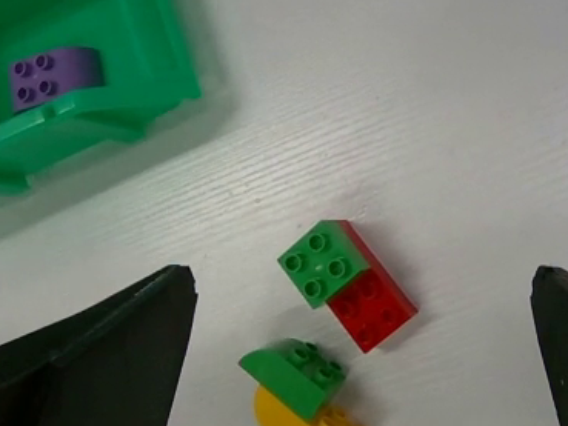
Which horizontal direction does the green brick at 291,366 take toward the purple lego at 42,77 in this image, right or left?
Left.
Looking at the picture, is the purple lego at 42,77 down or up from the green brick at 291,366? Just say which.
Up.
